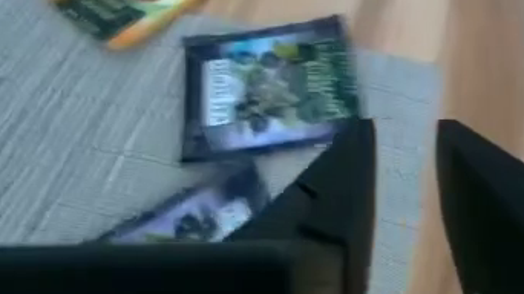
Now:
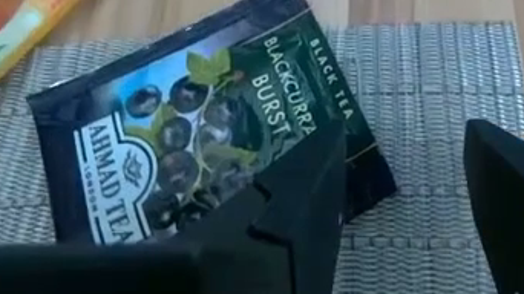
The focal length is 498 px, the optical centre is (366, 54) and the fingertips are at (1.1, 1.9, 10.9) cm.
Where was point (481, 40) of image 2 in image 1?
[421, 73]
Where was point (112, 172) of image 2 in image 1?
[221, 87]
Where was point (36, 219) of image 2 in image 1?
[175, 102]
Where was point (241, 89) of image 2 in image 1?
[299, 65]
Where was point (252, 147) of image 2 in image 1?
[298, 95]
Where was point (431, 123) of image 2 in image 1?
[387, 107]
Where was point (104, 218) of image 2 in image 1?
[212, 107]
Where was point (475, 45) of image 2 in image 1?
[418, 74]
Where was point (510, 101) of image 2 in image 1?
[427, 106]
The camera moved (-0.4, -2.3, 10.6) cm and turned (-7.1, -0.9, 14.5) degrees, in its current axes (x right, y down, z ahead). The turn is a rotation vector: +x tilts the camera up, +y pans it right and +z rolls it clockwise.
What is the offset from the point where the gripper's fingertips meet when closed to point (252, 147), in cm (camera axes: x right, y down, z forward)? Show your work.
Match in image 1: (298, 95)
Lens distortion: small
Without the rotation = (298, 95) rotated by (7.1, 0.9, -14.5) degrees = (311, 48)
Parallax in y = 48 − 147 = -99 px
Pixels from centre = 48 − 54 = -6 px
Depth = (focal length × move down − pixels from centre × move ahead) / parallax = (498 × (-2.3) − (-6) × 10.6) / (-99) = (-1145.4 − (-63.6)) / (-99) = -1081.8 / (-99) = 10.9 cm
Right of the camera = (x − centre x) × depth / focal length = (252 − 366) × 10.9 / 498 = -2.5 cm
Down from the camera = (y − centre y) × depth / focal length = (147 − 54) × 10.9 / 498 = 2.0 cm
Offset = (right, down, depth) − fingertips = (-2.5, 2.0, 10.9) − (1.1, 1.9, 10.9) = (-3.6, 0.1, 0.0) cm
Is that point where the fingertips would close? maybe
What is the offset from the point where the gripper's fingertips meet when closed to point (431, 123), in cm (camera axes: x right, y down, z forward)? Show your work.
Match in image 1: (387, 107)
Lens distortion: small
Without the rotation = (387, 107) rotated by (7.1, 0.9, -14.5) degrees = (399, 38)
Parallax in y = 38 − 123 = -85 px
Pixels from centre = 38 − 54 = -16 px
Depth = (focal length × move down − pixels from centre × move ahead) / parallax = (498 × (-2.3) − (-16) × 10.6) / (-85) = (-1145.4 − (-169.6)) / (-85) = -975.8 / (-85) = 11.5 cm
Right of the camera = (x − centre x) × depth / focal length = (431 − 366) × 11.5 / 498 = 1.5 cm
Down from the camera = (y − centre y) × depth / focal length = (123 − 54) × 11.5 / 498 = 1.6 cm
Offset = (right, down, depth) − fingertips = (1.5, 1.6, 11.5) − (1.1, 1.9, 10.9) = (0.4, -0.3, 0.6) cm
Is that point where the fingertips would close? maybe
